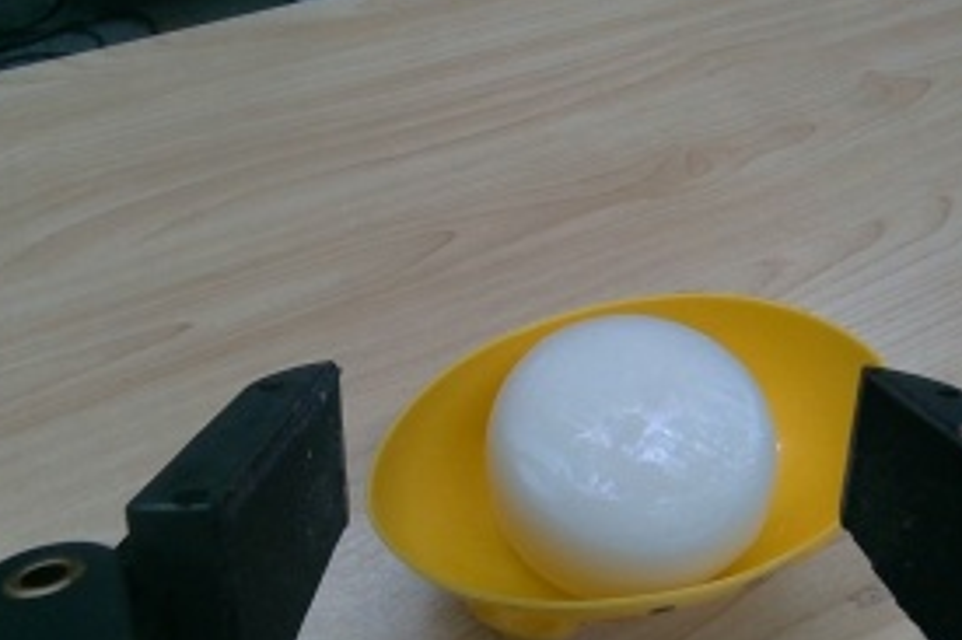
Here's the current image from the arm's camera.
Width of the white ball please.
6.3 cm
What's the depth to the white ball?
16.2 cm
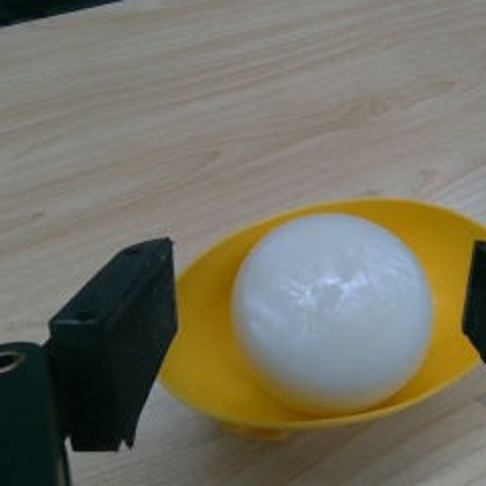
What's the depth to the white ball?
13.4 cm
